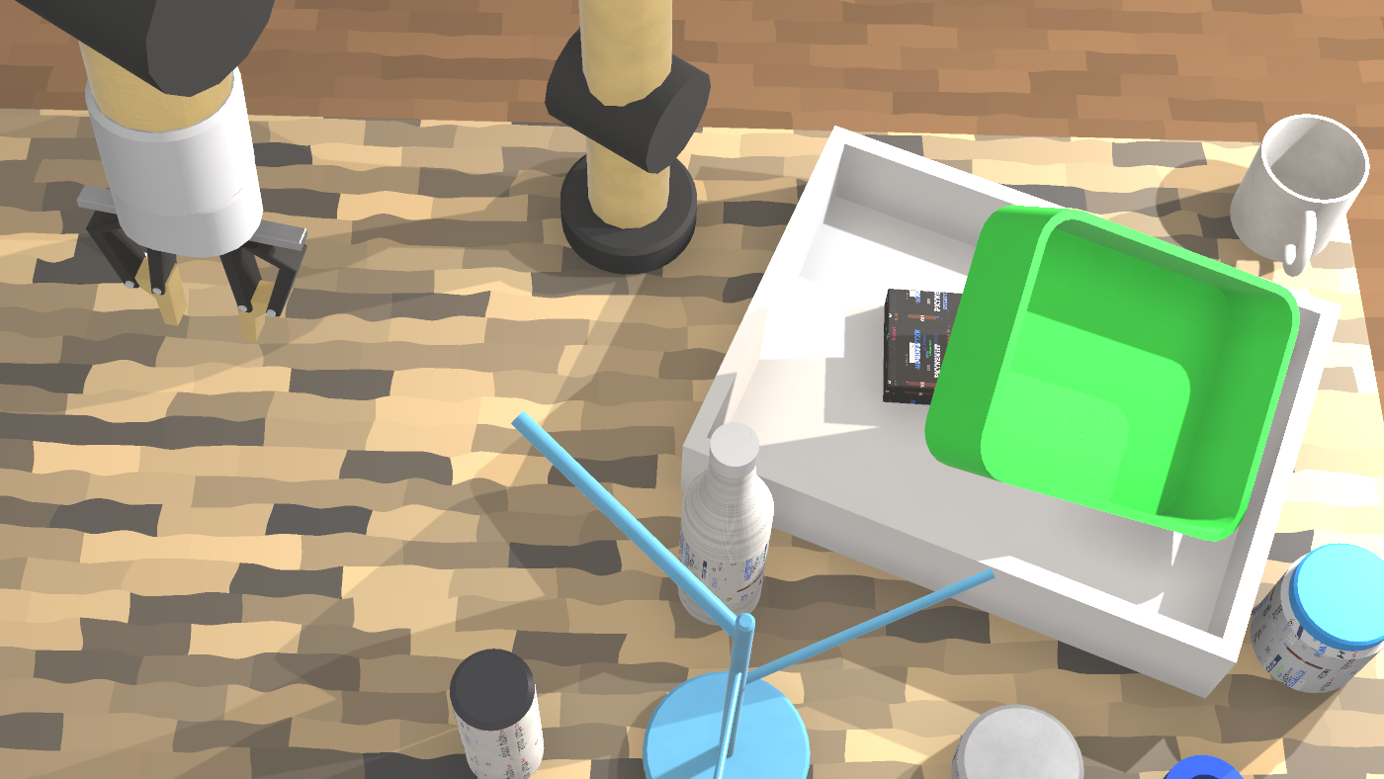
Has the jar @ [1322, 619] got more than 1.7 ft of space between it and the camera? Yep
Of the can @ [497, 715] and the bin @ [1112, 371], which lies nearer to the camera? The can
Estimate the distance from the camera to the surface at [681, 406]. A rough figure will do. 5 ft
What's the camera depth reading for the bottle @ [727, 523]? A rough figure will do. 4 ft
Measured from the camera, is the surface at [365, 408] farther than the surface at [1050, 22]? Nope
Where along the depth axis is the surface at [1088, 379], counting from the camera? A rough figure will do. 4 ft
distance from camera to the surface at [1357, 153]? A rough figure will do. 5 ft
